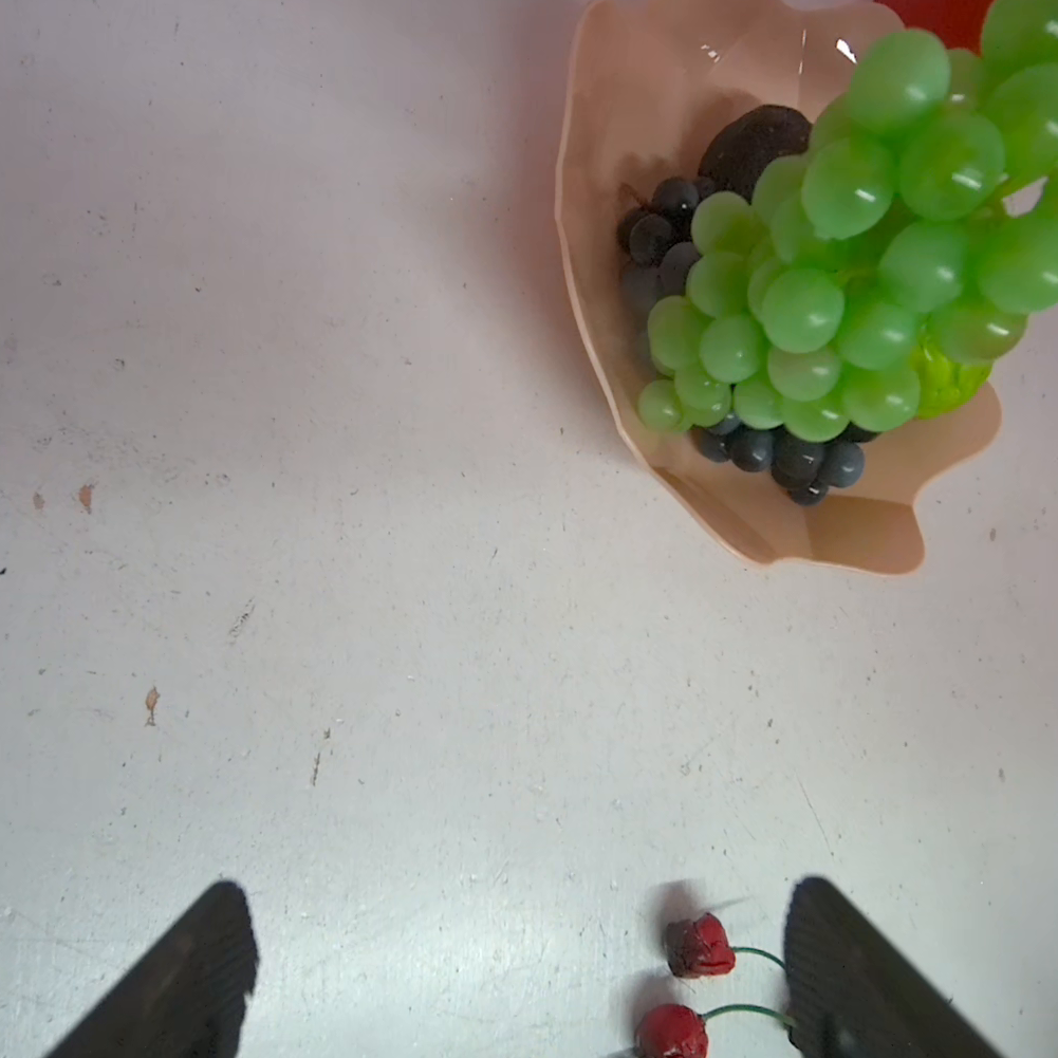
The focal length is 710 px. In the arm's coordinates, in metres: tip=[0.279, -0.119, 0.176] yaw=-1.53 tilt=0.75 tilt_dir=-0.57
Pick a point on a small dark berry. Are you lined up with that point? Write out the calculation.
Small dark berry: at (756, 455)
Where the gripper would land if it went straight down: (274, 744)
Gap right in the image ≈ 0.172 m
Gap up in the image ≈ 0.099 m
Image right, in the arm's axes = (cos(yaw), sin(yaw)) = (cos(-1.53), sin(-1.53)) = (0.041, -0.999)
Image up, in the arm's axes = (-sin(yaw), cos(yaw)) = (0.999, 0.041)
Move = gap right * image right + gap up * image up = 0.172 * (0.041, -0.999) + 0.099 * (0.999, 0.041) = (0.106, -0.168) m
Target = tip + move = (0.279, -0.119) + (0.106, -0.168) = (0.385, -0.287) m
Length of the move = sqrt(0.106^2 + (-0.168)^2) = 0.199 m
Lined up (within 0.02 m)? 0.199 >= 0.02, so no
